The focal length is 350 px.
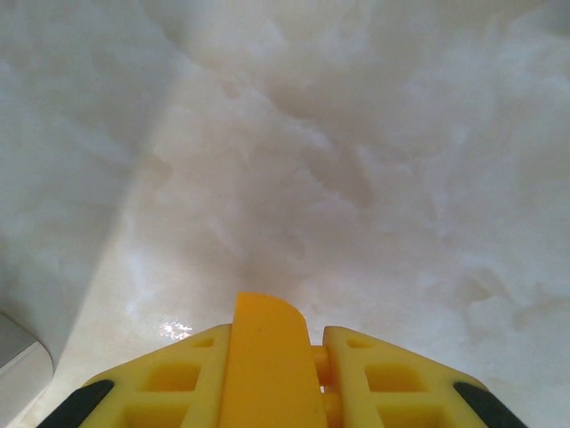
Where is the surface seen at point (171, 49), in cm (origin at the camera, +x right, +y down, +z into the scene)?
(-3.5, -5.5, 11.4)

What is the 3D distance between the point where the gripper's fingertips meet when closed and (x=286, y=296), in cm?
3.4

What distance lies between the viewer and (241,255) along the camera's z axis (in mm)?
125

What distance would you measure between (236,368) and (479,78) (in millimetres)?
115

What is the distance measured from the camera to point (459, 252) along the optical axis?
0.407ft

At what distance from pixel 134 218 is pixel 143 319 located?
3.8 cm

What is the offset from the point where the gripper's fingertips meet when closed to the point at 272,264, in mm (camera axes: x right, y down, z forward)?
(-3, -17, 32)

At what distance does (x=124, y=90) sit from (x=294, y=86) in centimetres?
5.7

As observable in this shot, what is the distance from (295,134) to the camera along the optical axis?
0.12 m

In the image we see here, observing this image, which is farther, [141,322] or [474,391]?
[141,322]

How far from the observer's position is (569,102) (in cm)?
11.5

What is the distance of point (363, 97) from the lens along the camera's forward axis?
0.379ft

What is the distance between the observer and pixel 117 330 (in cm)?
13.0

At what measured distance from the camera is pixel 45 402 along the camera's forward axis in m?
0.14

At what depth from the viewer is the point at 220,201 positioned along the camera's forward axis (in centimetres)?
12.2

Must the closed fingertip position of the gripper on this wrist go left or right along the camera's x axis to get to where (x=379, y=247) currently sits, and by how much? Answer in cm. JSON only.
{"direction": "right", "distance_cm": 3.5}

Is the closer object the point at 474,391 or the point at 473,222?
the point at 474,391

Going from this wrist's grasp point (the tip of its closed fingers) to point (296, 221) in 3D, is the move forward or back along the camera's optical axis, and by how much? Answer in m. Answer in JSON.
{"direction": "forward", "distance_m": 0.029}

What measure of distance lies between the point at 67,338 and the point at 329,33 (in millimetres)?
144

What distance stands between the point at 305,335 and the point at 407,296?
0.06 meters

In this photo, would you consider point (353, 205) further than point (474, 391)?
Yes

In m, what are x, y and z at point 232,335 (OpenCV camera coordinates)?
(-0.011, 0.028, 0.082)

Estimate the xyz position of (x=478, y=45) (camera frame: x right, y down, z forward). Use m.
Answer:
(0.065, -0.055, 0.112)

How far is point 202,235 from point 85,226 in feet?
0.14

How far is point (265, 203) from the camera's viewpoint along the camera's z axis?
0.12 m
